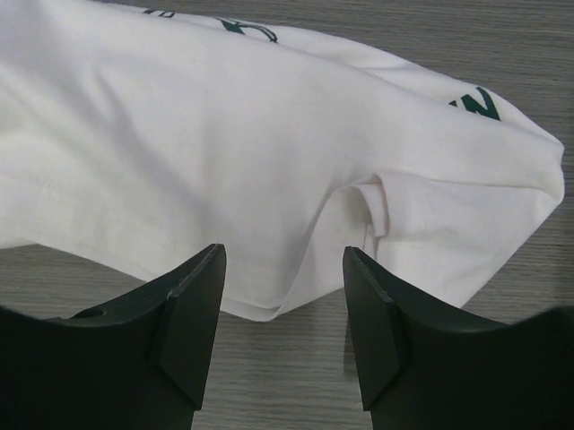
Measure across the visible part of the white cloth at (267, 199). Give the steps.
True size ≈ 17.3 cm
Edge pixels: (252, 318), (291, 28)
Size in the image = sqrt((291 - 252)^2 + (318 - 28)^2) = 293 px
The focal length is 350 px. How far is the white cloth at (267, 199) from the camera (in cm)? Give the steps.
Depth = focal length * true size / size in the image = 350 * 17.3 / 293 = 20.7 cm
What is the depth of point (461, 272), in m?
0.194
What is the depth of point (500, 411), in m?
0.046
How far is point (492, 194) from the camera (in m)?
0.194
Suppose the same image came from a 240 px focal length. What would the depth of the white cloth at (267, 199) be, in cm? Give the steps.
Depth = focal length * true size / size in the image = 240 * 17.3 / 293 = 14.2 cm
